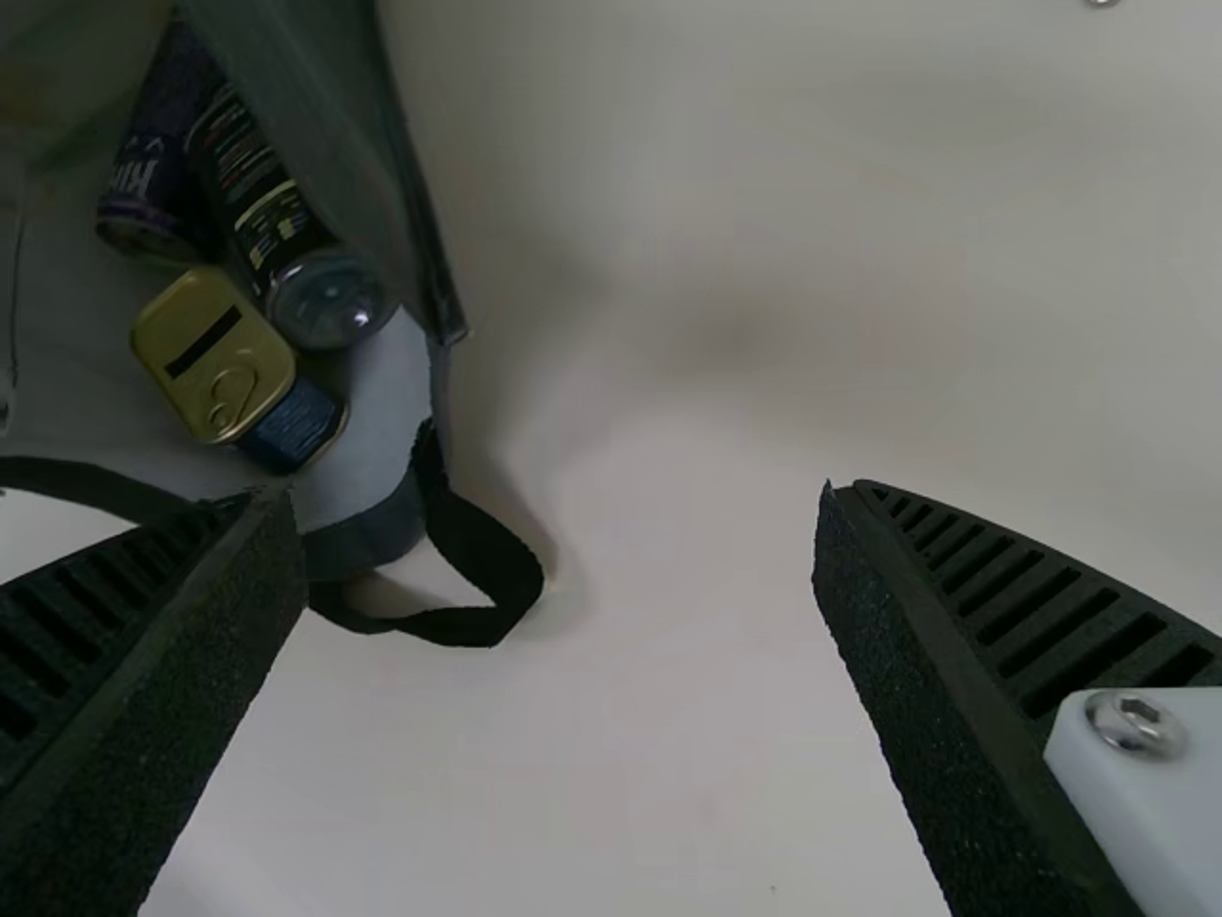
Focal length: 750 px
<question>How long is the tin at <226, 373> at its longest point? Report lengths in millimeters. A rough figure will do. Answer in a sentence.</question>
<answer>The physical length of the tin at <226, 373> comes to roughly 108mm.</answer>
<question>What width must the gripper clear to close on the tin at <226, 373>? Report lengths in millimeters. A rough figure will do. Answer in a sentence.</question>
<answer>The tin at <226, 373> has a width of 55mm.</answer>
